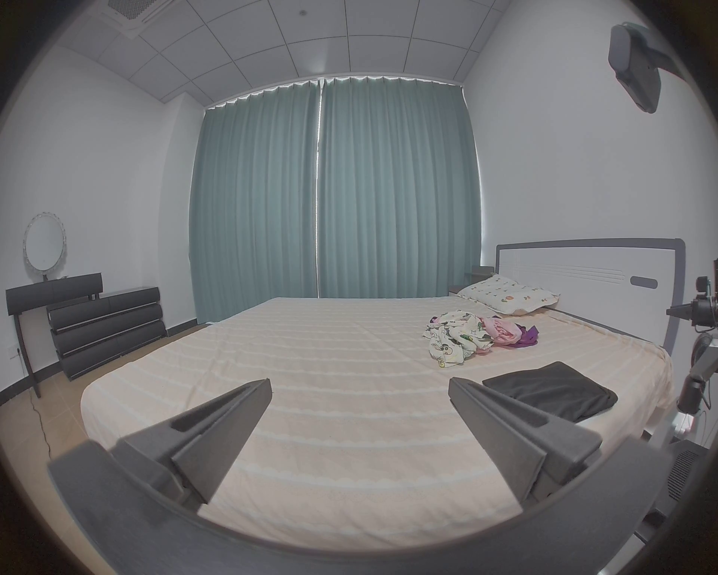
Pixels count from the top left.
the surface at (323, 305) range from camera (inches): 52.0
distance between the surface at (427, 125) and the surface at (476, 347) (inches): 88.7
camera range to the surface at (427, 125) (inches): 64.8
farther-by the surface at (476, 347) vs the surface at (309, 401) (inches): 6.5
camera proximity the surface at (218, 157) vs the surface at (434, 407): surface at (434, 407)
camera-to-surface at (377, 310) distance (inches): 46.4
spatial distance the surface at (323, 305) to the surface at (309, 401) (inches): 37.3
